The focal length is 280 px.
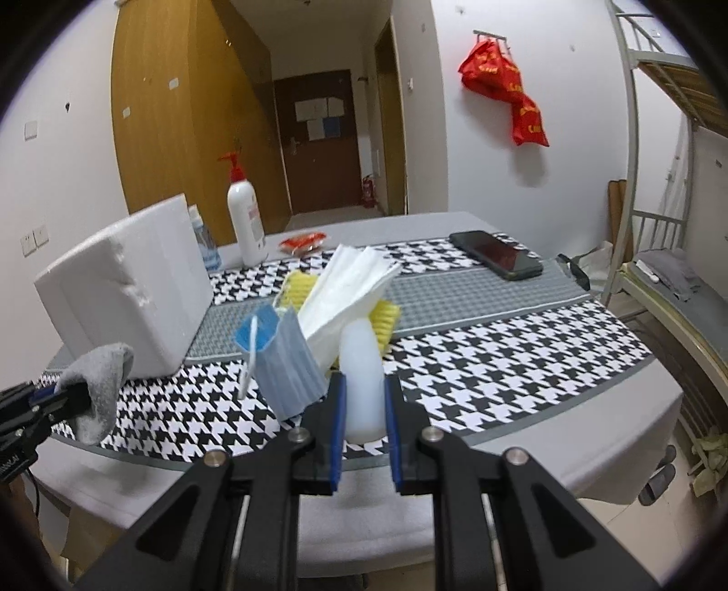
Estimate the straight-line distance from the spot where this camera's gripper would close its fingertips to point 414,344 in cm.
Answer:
13.5

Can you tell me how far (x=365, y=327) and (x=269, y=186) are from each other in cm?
295.7

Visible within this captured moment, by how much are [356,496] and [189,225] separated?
359mm

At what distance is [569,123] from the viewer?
3.426ft

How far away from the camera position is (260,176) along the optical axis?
2329 mm

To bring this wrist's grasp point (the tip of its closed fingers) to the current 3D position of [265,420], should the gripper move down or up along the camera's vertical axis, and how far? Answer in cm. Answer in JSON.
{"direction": "down", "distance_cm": 5.0}

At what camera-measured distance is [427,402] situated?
20.0 cm

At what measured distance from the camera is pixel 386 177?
8.736ft

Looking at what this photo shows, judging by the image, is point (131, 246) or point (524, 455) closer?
point (524, 455)

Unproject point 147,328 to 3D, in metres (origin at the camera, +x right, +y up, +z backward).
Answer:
(-0.206, -0.018, -0.206)

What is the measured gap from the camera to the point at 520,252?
14.94 inches

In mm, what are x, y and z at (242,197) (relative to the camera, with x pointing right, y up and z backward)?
(-194, 180, -389)

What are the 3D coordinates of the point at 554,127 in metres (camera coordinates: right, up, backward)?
(1.099, 1.055, -1.068)

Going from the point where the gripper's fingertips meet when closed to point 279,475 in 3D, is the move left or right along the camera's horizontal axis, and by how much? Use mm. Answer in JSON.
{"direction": "left", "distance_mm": 23}

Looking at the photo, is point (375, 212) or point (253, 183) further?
point (375, 212)

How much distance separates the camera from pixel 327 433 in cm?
8.1

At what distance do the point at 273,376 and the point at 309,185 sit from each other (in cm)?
392.7

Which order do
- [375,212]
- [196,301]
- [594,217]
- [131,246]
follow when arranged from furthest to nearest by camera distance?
[375,212] > [594,217] > [196,301] > [131,246]

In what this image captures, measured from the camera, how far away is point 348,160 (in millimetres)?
3461

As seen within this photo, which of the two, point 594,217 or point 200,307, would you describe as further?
point 594,217

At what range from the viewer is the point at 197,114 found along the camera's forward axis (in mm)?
1034

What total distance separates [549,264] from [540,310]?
0.145 m

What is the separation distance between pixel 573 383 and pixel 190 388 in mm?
355

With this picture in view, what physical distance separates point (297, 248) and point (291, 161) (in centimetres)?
361.0

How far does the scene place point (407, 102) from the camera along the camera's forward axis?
1527 millimetres

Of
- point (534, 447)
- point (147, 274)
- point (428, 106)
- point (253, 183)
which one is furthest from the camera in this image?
point (253, 183)

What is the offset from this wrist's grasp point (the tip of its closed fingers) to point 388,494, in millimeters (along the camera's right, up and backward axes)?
(14, -76, -14)
